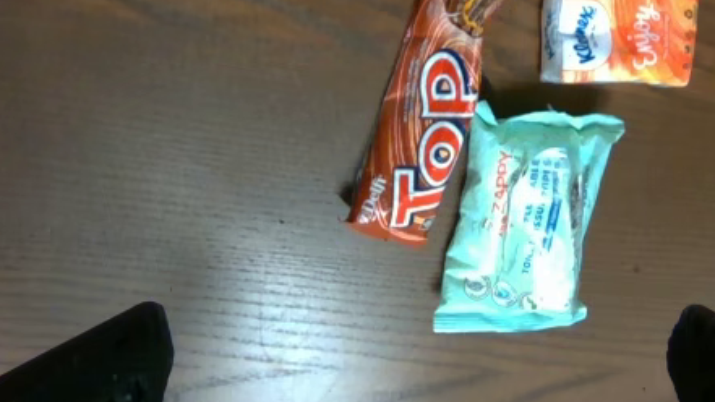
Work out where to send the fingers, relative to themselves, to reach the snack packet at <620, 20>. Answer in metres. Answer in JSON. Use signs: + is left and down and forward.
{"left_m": -0.096, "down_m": -0.018, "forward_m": 0.178}
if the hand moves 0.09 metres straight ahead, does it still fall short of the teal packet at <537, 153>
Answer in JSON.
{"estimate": true}
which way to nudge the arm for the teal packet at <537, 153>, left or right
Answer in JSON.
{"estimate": "right"}
